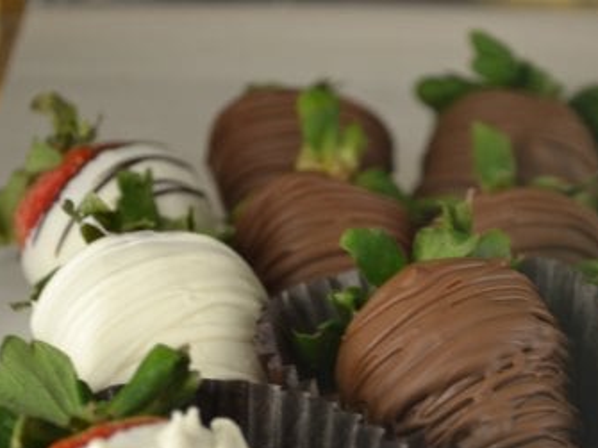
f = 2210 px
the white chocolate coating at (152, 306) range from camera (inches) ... 14.7
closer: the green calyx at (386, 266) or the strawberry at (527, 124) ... green calyx
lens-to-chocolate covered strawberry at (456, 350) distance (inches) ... 14.0
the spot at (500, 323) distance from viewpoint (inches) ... 14.1
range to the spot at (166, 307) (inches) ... 14.7
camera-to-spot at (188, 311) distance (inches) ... 14.8
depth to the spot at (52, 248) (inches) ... 16.4
